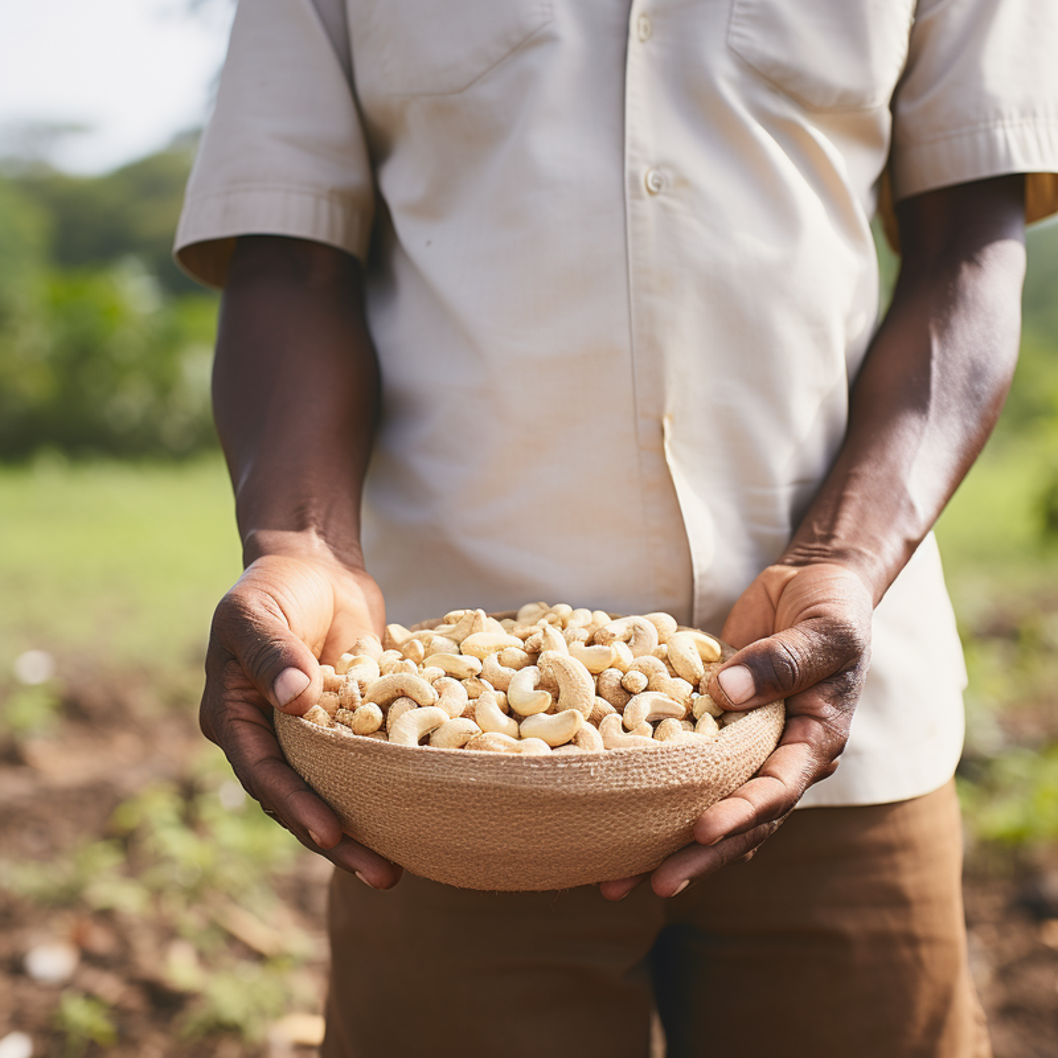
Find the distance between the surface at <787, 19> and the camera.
About 89.1 cm.
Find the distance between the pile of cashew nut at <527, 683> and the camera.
About 84.5 cm.
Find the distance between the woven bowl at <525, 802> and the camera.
About 75.3 cm.
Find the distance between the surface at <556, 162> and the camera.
About 89.3 cm.
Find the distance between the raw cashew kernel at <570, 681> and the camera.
About 83.7 cm.
